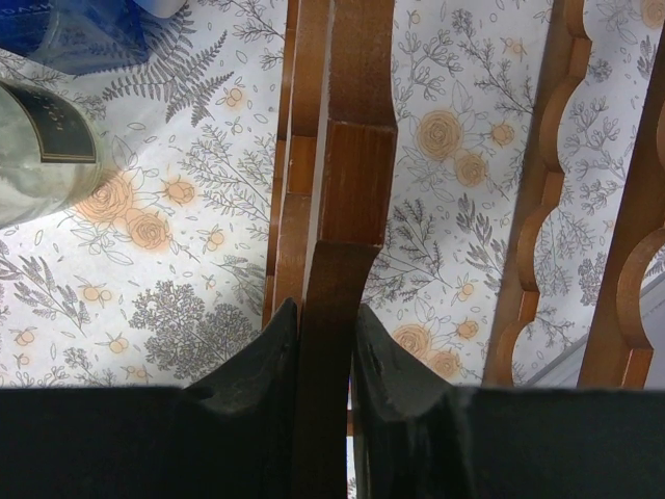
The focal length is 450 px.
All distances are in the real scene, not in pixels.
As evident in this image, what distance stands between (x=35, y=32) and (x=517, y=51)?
33.4 cm

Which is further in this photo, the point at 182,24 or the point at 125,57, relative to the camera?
the point at 182,24

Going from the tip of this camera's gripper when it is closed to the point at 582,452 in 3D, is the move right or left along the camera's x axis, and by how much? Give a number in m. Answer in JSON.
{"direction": "right", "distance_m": 0.019}

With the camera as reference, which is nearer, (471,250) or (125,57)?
(125,57)

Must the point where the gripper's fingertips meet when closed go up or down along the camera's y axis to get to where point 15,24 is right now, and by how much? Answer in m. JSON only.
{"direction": "up", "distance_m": 0.118}

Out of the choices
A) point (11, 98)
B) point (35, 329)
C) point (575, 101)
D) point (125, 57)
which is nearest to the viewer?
point (11, 98)

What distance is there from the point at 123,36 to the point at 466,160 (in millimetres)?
265

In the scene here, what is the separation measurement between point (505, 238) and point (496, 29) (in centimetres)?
17.1

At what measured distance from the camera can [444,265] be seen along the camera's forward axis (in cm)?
39.3

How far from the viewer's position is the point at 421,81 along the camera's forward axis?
35.6 centimetres

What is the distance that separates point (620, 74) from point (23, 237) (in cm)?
50.1

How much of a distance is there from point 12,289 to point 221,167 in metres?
0.184

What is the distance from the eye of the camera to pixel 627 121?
394 millimetres

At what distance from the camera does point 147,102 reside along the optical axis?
12.81 inches

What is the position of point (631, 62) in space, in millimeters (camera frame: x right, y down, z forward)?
(255, -159, 384)

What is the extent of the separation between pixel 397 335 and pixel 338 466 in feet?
0.939

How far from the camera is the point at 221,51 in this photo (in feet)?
1.070

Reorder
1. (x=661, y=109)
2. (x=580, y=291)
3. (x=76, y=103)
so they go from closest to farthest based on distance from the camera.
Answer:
(x=661, y=109) < (x=76, y=103) < (x=580, y=291)

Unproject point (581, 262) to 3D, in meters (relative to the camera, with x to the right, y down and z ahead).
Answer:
(0.231, 0.012, 0.416)

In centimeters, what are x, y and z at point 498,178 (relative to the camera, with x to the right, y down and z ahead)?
(14.1, -6.1, 38.5)

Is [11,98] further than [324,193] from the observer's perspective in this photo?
Yes

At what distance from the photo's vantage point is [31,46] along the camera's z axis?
0.228 m

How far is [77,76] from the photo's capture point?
0.314m

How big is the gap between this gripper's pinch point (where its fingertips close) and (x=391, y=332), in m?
0.260

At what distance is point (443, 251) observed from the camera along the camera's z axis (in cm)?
39.0

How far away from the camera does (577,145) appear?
1.284 feet

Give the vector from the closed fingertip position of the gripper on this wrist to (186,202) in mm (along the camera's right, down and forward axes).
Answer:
(-110, -56, 196)
